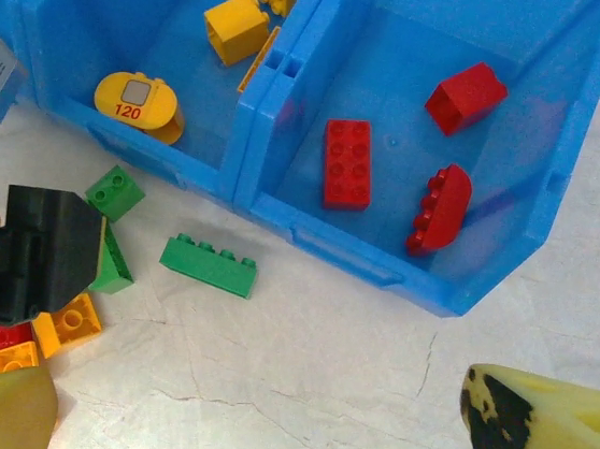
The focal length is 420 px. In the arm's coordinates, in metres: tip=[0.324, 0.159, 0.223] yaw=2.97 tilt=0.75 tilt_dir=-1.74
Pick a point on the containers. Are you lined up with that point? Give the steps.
Containers: pixel (275, 99)
Where the gripper would land if lowered straight down: (259, 365)
Error right in the picture: about 0.010 m
Error up in the picture: about 0.133 m
Picture right, in the arm's axes = (cos(yaw), sin(yaw)) = (cos(2.97), sin(2.97)) = (-0.985, 0.171)
Picture up, in the arm's axes = (-sin(yaw), cos(yaw)) = (-0.171, -0.985)
Move = error right * picture right + error up * picture up = 0.010 * (-0.985, 0.171) + 0.133 * (-0.171, -0.985) = (-0.033, -0.129) m
Goal = tip + move = (0.324, 0.159) + (-0.033, -0.129) = (0.291, 0.030) m
Length of the move = sqrt((-0.033)^2 + (-0.129)^2) = 0.133 m
Lined up (within 0.02 m)? 0.133 >= 0.02, so no
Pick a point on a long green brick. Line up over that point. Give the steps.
Long green brick: pixel (209, 265)
Where the gripper would land if lowered straight down: (259, 365)
Error right in the picture: about -0.032 m
Error up in the picture: about 0.064 m
Picture right, in the arm's axes = (cos(yaw), sin(yaw)) = (cos(2.97), sin(2.97)) = (-0.985, 0.171)
Picture up, in the arm's axes = (-sin(yaw), cos(yaw)) = (-0.171, -0.985)
Move = error right * picture right + error up * picture up = -0.032 * (-0.985, 0.171) + 0.064 * (-0.171, -0.985) = (0.021, -0.069) m
Goal = tip + move = (0.324, 0.159) + (0.021, -0.069) = (0.345, 0.090) m
Length of the move = sqrt(0.021^2 + (-0.069)^2) = 0.072 m
Lined up before moving (within 0.02 m)? 0.072 >= 0.02, so no
